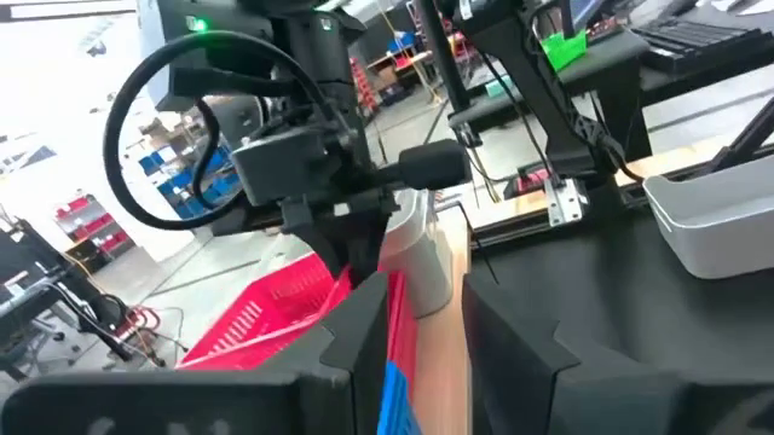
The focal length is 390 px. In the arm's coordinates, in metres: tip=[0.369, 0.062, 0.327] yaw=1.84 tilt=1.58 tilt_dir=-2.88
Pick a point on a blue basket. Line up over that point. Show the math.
Blue basket: pixel (396, 415)
Spot straight below the gripper: below the picture
Error right in the picture: about -0.064 m
Error up in the picture: about 0.084 m
Picture right, in the arm's axes = (cos(yaw), sin(yaw)) = (cos(1.84), sin(1.84)) = (-0.266, 0.964)
Picture up, in the arm's axes = (-sin(yaw), cos(yaw)) = (-0.964, -0.266)
Move = error right * picture right + error up * picture up = -0.064 * (-0.266, 0.964) + 0.084 * (-0.964, -0.266) = (-0.064, -0.084) m
Target = tip + move = (0.369, 0.062) + (-0.064, -0.084) = (0.305, -0.022) m
Distance to move = sqrt((-0.064)^2 + (-0.084)^2) = 0.106 m
Lined up before the move (within 0.02 m)? 0.106 >= 0.02, so no
